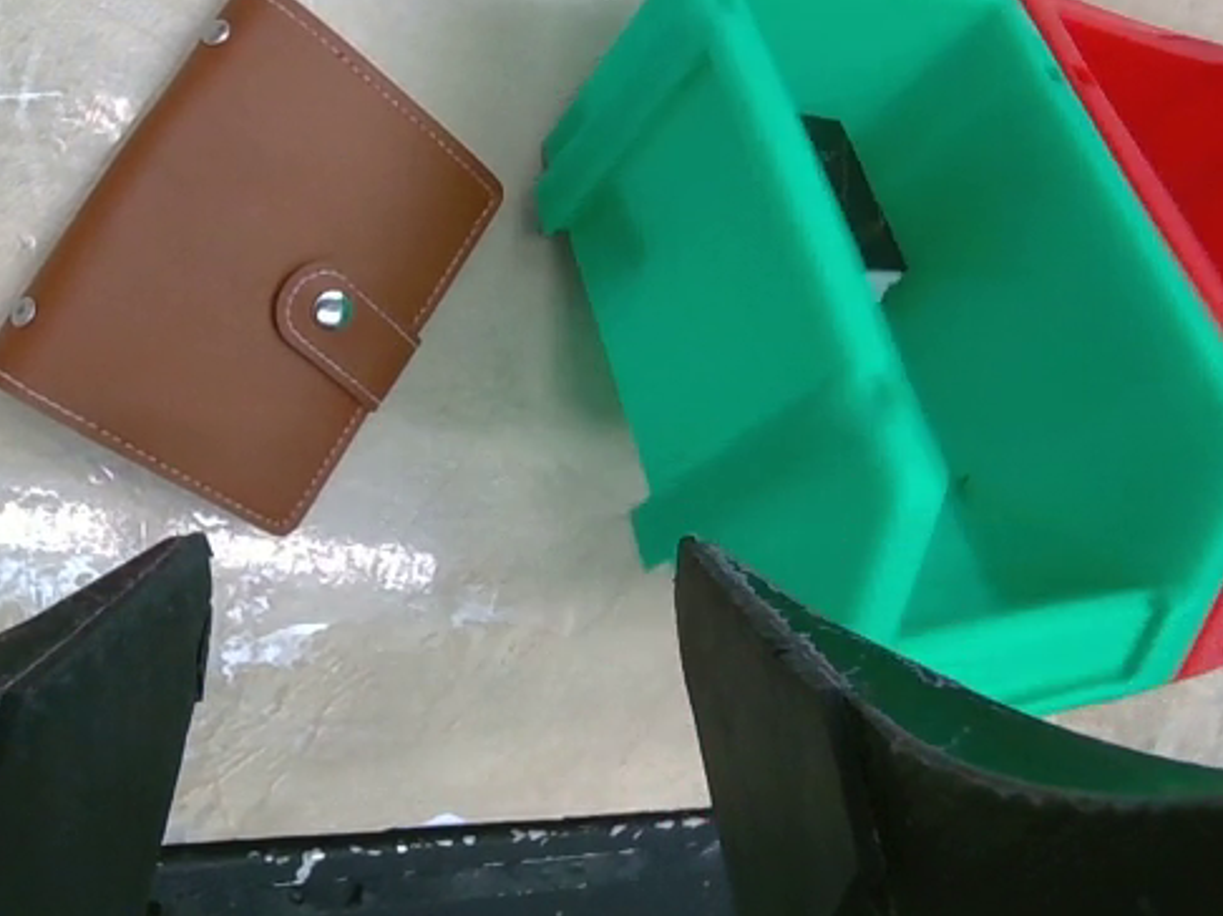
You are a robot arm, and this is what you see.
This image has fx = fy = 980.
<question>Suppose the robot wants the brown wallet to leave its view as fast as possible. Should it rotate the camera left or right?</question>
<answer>Right.</answer>
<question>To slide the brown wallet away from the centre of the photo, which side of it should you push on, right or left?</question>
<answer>Right.</answer>
